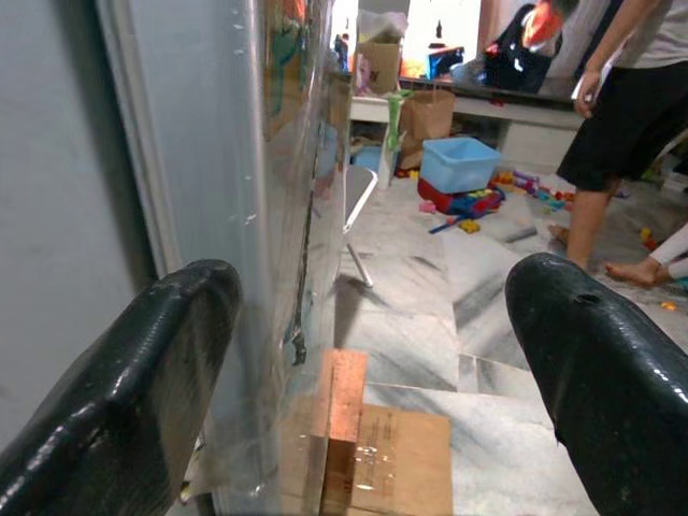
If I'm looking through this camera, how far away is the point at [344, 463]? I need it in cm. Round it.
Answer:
79
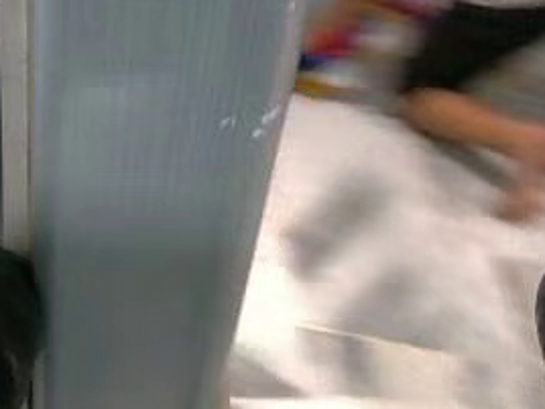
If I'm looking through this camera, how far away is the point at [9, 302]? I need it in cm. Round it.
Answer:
8
